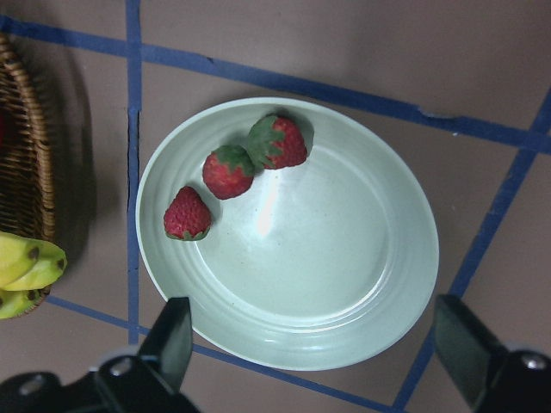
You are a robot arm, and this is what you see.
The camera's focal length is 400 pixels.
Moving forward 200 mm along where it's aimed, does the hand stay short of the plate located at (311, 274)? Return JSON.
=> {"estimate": false}
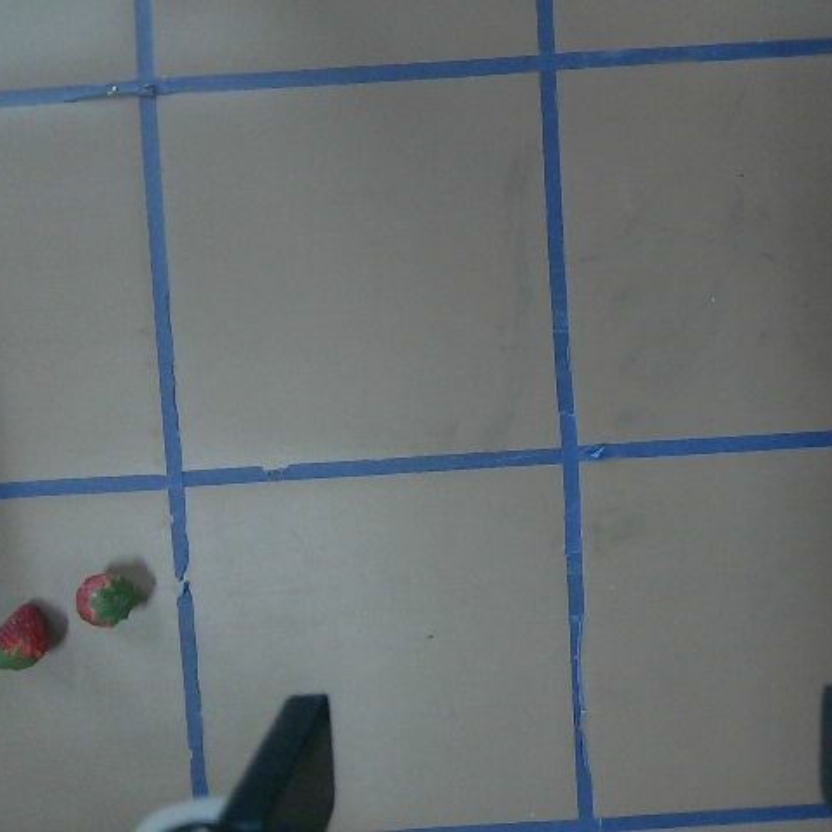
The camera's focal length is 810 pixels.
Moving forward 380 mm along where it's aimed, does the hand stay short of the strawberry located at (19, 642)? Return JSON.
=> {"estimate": false}
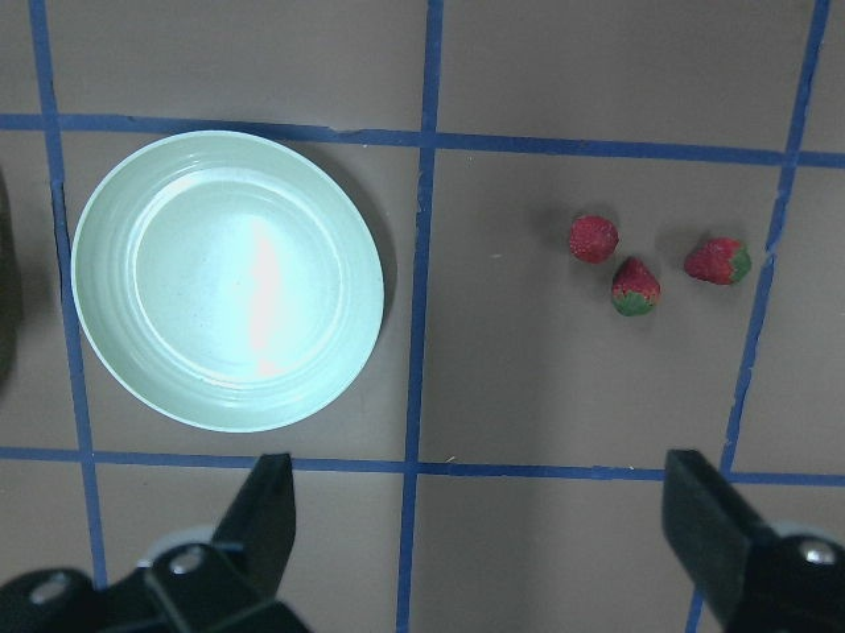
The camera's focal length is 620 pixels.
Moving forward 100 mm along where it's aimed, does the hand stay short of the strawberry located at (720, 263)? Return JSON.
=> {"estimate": true}
